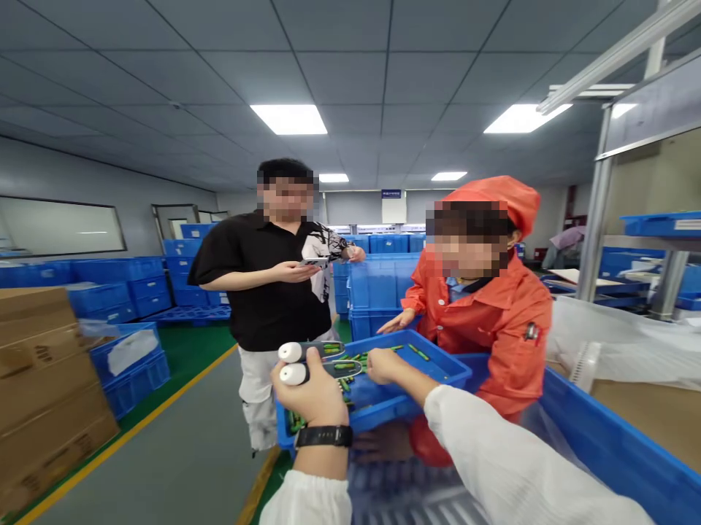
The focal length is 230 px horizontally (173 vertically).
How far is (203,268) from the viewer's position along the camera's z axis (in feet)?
2.75

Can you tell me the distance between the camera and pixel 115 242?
13.205 ft

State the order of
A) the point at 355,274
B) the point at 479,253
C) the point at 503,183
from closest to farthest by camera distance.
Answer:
the point at 503,183
the point at 479,253
the point at 355,274

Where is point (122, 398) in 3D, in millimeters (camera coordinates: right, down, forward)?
(-1439, 1158, 1689)

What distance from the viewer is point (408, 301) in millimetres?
767

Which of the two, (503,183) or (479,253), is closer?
(503,183)

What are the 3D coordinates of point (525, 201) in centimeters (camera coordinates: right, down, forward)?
(31.8, -14.9, 37.0)

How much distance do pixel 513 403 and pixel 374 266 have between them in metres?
0.70

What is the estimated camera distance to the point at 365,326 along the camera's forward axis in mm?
1061

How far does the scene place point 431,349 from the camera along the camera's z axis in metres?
0.56

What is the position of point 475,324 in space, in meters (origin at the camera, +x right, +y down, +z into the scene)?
(0.312, 0.205, 0.528)

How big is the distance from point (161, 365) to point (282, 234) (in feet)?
5.98

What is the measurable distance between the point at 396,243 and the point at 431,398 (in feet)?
7.25

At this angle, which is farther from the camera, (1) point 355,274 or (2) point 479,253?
(1) point 355,274

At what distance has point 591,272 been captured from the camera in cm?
76.9

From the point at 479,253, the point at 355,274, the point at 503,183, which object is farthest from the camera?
the point at 355,274

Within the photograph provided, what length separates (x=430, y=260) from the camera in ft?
2.06

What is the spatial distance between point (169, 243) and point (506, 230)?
11.583ft

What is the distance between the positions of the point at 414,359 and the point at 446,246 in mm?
424

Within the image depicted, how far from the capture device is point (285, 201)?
88.4cm

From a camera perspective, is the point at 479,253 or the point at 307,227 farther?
the point at 307,227

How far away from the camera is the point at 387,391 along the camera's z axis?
1.612 feet

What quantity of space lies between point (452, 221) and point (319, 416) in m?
0.48
